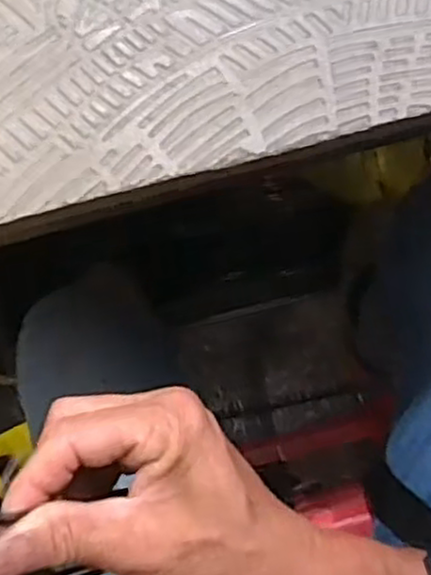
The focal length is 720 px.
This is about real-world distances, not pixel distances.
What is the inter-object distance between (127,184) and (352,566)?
0.591 ft

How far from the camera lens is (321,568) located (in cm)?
28.3

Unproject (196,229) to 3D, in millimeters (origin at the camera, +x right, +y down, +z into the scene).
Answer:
(-29, -92, 1095)

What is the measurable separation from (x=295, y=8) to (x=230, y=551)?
23.4 cm

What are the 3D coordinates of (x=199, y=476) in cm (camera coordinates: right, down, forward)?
(-0.6, 6.7, 26.7)

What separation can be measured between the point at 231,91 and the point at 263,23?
0.038 meters

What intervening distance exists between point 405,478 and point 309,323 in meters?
0.589

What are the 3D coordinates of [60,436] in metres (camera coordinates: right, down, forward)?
(-0.055, 0.052, 0.265)

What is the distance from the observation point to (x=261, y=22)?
0.326 meters

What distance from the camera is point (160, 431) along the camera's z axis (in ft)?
0.877

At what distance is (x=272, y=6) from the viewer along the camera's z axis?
1.073ft

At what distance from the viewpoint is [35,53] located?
0.332 metres

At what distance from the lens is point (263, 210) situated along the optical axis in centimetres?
111.3

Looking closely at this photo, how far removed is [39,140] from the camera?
1.063 feet

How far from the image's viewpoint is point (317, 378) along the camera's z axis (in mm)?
1094

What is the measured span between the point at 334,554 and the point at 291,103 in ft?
0.618

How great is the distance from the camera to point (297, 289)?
1.104m
